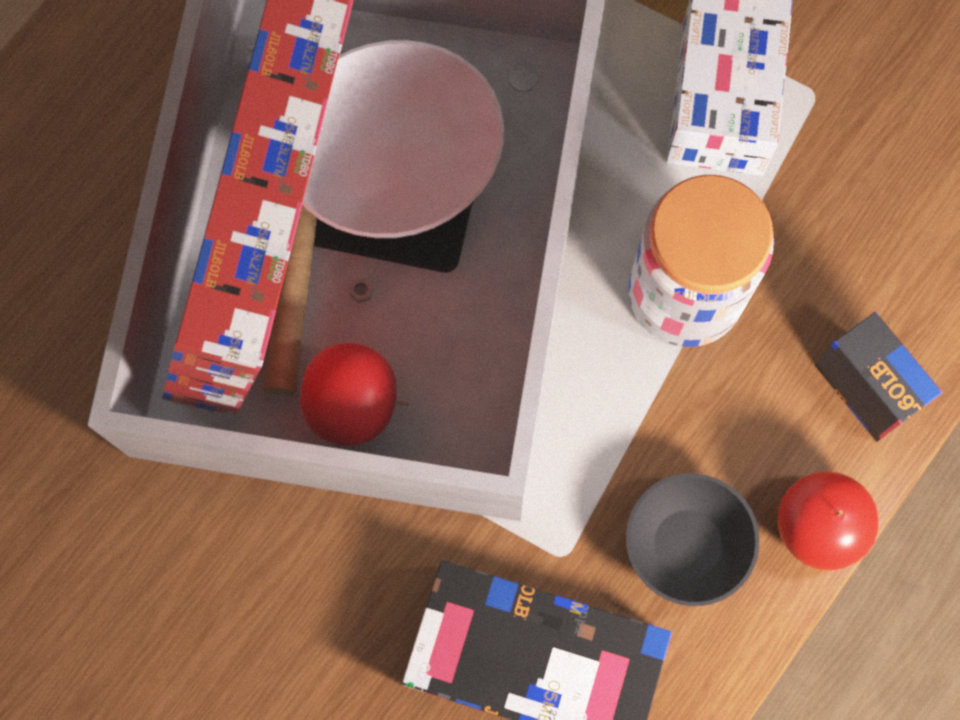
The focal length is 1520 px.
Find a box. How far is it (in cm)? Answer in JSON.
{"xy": [532, 652], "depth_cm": 107.6}
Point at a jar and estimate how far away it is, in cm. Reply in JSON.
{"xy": [700, 259], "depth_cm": 102.9}
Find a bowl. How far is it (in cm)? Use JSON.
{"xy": [403, 140], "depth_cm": 118.8}
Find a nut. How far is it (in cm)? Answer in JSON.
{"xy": [358, 284], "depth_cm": 117.5}
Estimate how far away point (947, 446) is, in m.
2.05
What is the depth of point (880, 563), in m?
2.01
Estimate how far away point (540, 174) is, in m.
1.20
